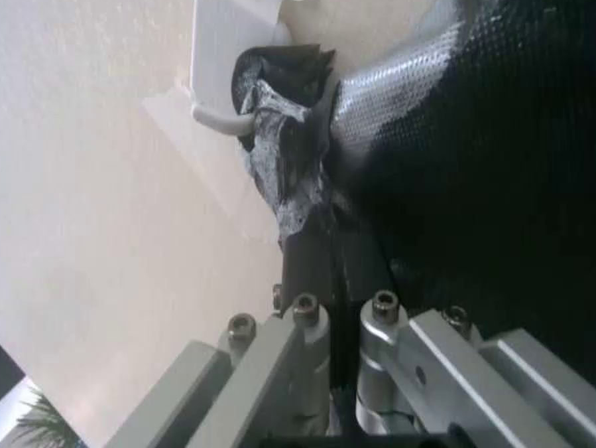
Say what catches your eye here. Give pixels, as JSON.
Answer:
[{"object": "white hook", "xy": [225, 121]}]

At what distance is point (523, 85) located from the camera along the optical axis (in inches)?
3.30

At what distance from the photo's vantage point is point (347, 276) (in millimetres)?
105

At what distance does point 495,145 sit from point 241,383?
0.086 m

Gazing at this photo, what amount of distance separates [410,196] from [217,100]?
104 millimetres

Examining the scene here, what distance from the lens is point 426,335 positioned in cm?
7.6

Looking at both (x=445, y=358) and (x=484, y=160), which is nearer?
(x=445, y=358)

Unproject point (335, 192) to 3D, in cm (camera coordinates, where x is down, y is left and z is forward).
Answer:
(-0.9, -1.5, 12.8)

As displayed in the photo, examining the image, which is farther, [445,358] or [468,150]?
[468,150]

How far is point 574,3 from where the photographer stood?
0.073 m

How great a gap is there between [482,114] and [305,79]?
0.071 meters

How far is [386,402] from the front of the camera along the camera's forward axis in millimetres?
96

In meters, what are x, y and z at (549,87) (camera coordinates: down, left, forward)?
(-0.026, -0.064, 0.081)

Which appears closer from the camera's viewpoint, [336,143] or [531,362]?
[531,362]

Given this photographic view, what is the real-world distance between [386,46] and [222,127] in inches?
2.80

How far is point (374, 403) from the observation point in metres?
0.097

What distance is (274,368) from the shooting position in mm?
71

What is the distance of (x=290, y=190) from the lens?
12.2 centimetres
